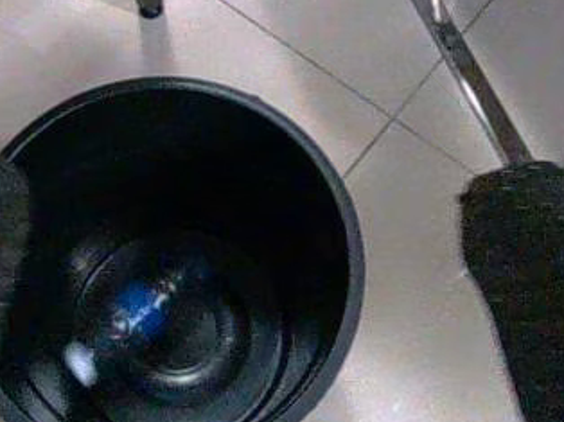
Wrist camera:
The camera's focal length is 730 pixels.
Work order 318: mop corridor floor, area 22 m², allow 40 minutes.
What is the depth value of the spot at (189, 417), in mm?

Approximately 604 mm.

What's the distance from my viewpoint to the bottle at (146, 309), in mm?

628 mm.

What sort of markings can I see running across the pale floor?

Thin dark straight lines cross each other on the floor.

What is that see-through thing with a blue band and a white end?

A plastic bottle

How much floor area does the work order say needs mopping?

The work order says 22 m² needs mopping.

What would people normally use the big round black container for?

Holding rubbish

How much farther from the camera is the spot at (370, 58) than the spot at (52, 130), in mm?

Just about 299 mm.

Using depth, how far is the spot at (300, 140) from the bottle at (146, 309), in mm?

~259 mm

